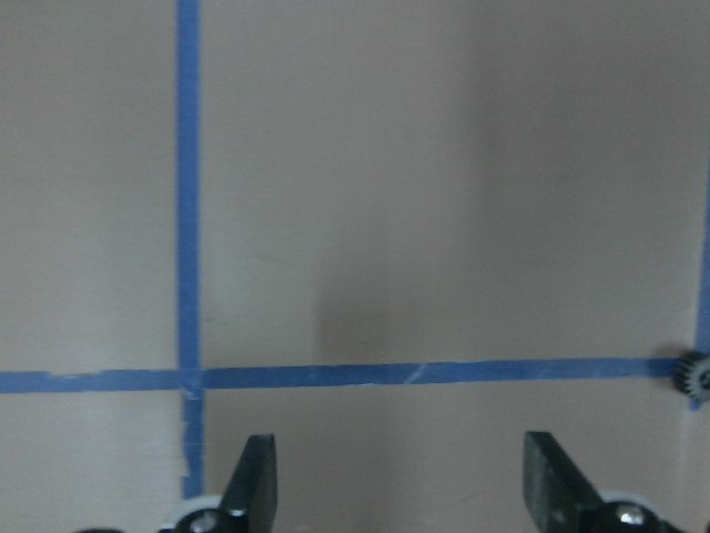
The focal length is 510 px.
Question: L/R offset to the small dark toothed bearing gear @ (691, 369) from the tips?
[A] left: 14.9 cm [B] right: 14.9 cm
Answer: [B]

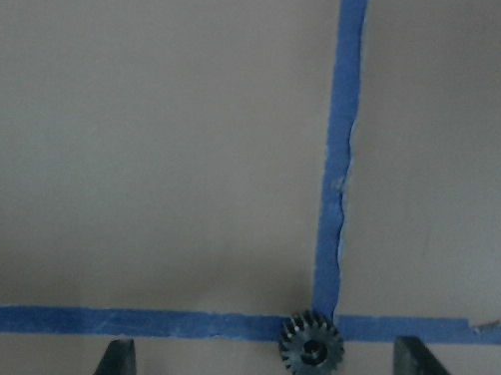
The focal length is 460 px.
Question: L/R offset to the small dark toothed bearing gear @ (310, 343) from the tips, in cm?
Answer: Right: 1.7 cm.

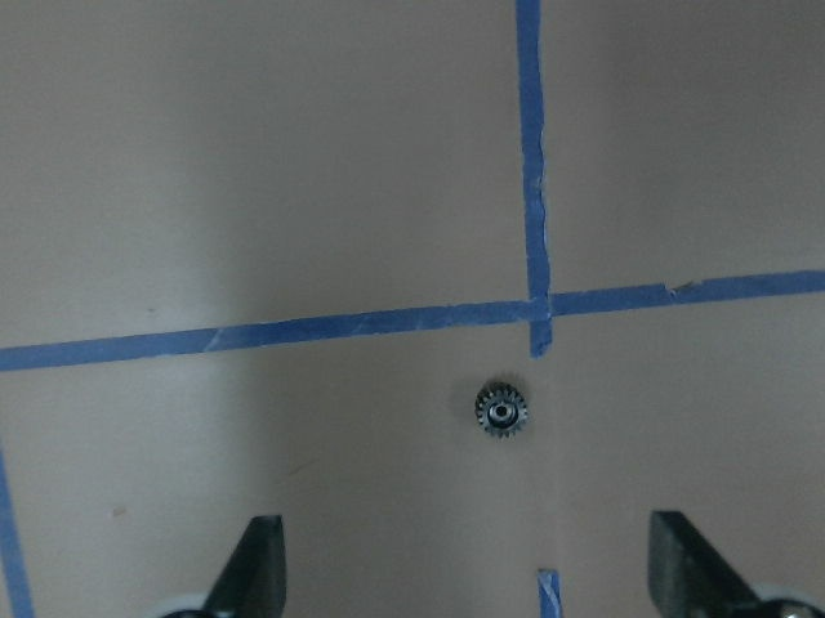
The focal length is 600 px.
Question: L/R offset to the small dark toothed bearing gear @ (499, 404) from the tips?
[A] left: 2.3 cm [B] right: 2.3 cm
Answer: [B]

